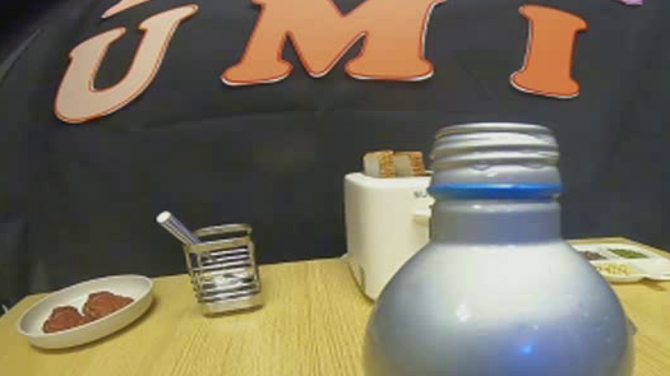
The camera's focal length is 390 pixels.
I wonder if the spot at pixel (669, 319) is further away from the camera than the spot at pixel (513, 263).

Yes

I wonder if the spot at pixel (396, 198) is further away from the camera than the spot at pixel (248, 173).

No

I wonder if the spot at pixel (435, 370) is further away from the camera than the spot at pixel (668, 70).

No

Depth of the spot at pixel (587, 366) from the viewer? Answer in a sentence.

The image puts the spot at pixel (587, 366) at a depth of 4.9 centimetres.

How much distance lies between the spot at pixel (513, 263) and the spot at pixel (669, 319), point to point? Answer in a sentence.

The Euclidean distance from the spot at pixel (513, 263) to the spot at pixel (669, 319) measures 29.5 centimetres.

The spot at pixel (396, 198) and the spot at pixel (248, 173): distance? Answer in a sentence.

Measured in 3D, the distance from the spot at pixel (396, 198) to the spot at pixel (248, 173) is 32.1 centimetres.

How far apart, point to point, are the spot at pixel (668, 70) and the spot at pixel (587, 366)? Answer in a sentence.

The spot at pixel (668, 70) and the spot at pixel (587, 366) are 86.0 centimetres apart.

